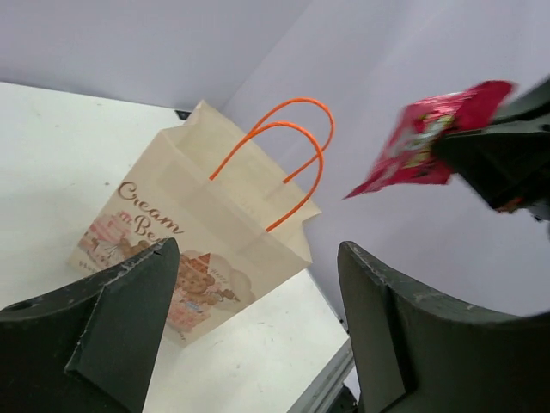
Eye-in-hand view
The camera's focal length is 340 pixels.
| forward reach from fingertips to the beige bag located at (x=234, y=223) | 124 millimetres |
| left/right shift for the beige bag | 30 millimetres to the left |
